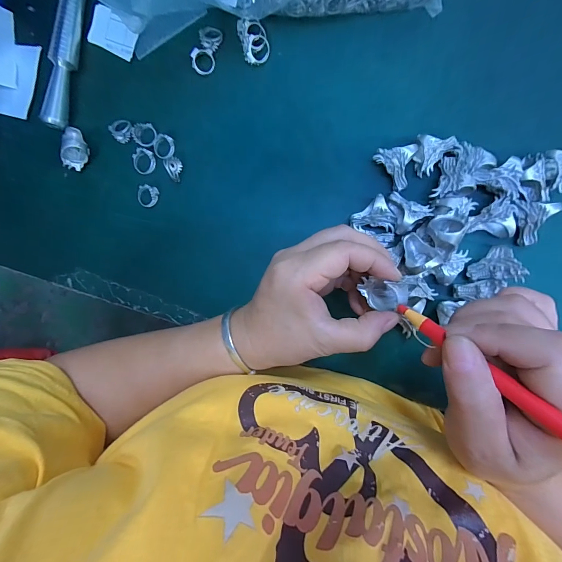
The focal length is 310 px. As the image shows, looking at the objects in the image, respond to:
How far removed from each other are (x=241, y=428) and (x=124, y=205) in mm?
254

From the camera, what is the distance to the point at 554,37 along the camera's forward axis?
261 mm

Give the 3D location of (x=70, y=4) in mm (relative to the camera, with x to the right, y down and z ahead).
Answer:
(-198, -260, 291)

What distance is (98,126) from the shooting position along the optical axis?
1.026 feet

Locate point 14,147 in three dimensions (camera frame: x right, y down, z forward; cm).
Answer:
(-27.9, -14.0, 32.4)

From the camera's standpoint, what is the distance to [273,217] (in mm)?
289

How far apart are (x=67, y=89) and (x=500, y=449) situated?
0.444m

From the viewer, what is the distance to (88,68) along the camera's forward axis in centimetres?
31.2

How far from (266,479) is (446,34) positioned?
0.367 meters

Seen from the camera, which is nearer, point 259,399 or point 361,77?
point 259,399

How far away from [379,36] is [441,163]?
0.129m

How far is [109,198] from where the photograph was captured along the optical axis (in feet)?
1.037

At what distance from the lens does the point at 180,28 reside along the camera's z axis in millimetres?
297

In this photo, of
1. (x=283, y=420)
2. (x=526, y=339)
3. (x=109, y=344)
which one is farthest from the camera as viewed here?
(x=109, y=344)

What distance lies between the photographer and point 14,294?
117.1 cm

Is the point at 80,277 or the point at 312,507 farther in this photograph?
the point at 80,277

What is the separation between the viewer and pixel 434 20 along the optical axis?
0.271 meters

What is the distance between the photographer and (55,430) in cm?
16.7

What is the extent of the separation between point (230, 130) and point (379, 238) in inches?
6.96

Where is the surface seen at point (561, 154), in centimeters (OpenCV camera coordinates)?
(22.1, -10.0, 24.4)

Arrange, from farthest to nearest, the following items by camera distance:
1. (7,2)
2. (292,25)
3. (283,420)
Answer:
(7,2) → (292,25) → (283,420)

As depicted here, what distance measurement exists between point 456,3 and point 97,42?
336 mm

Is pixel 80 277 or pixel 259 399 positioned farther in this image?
pixel 80 277
